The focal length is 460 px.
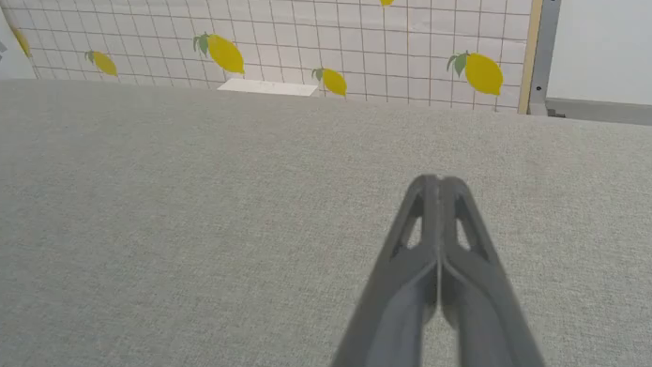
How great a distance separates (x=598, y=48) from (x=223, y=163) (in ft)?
2.953

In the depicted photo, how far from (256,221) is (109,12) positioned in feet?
3.180

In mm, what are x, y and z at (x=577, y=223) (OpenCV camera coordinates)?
(170, 29, 290)

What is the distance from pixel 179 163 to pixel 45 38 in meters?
1.025

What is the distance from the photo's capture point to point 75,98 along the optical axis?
1.767 feet

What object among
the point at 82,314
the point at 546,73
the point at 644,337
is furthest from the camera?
the point at 546,73

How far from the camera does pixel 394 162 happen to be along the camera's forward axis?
371mm

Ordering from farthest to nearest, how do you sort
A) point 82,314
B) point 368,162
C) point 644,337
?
point 368,162 > point 82,314 > point 644,337

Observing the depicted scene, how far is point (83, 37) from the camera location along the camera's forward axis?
116.5 cm

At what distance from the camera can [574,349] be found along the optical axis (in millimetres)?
220

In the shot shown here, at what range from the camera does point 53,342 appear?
278 mm

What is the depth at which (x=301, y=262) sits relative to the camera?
0.294 metres

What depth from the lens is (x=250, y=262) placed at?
30.1cm

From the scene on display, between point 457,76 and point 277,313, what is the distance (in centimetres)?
75.0

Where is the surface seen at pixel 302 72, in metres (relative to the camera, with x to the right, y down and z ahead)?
(-0.049, -0.242, 1.019)

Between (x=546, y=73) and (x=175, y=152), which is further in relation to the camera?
(x=546, y=73)

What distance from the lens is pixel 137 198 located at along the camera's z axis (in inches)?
14.46

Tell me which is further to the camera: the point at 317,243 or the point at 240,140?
the point at 240,140

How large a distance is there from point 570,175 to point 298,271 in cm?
21.8

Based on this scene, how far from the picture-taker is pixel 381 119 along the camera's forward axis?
0.438 meters

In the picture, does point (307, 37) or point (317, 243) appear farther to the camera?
point (307, 37)

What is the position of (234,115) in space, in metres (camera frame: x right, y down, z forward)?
(-0.087, -0.066, 0.469)

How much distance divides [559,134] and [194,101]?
0.364 m
